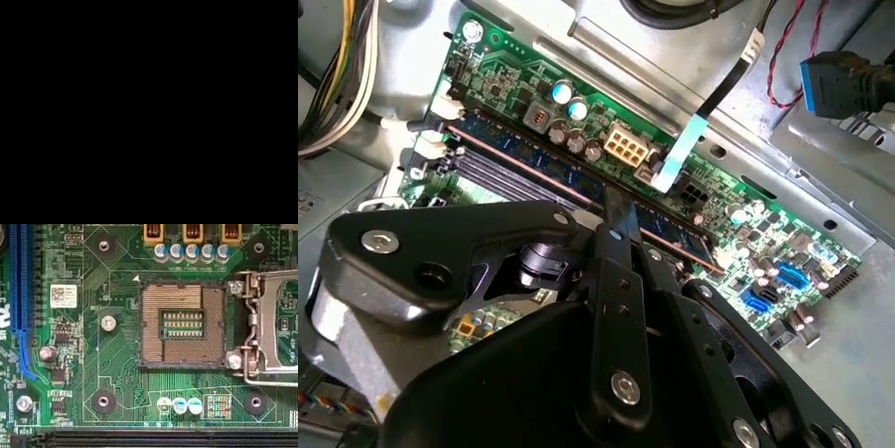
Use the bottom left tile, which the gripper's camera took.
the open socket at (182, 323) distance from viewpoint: 19.1 cm.
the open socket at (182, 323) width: 4.0 cm.
